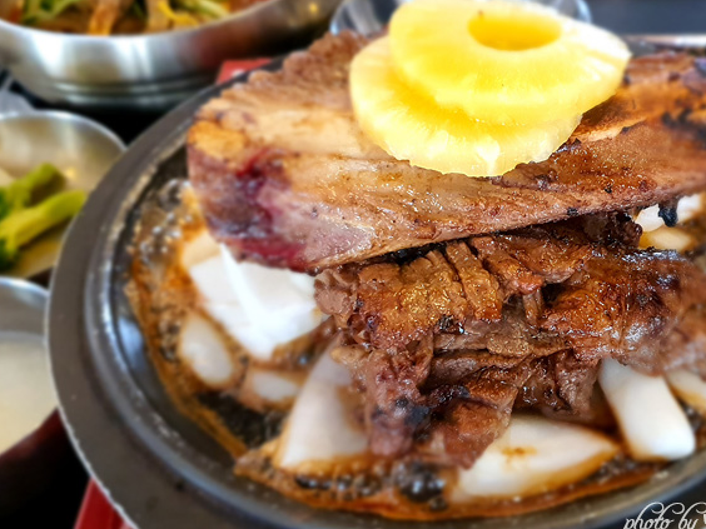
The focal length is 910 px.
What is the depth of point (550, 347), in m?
0.263
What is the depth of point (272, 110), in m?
0.340
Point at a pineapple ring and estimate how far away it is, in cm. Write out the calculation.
Position in the image: (505, 58)
Endpoints: (389, 40), (622, 75)
Size in pixels = sqrt((622 - 389)**2 + (75 - 40)**2) = 236 px
Actual size ~ 7.2 cm
Distance = focal length * actual size / size in pixels = 910 * 7.2 / 236 = 27.8 cm
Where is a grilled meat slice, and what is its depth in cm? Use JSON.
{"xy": [391, 205], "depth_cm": 29.1}
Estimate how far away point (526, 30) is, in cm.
29.5
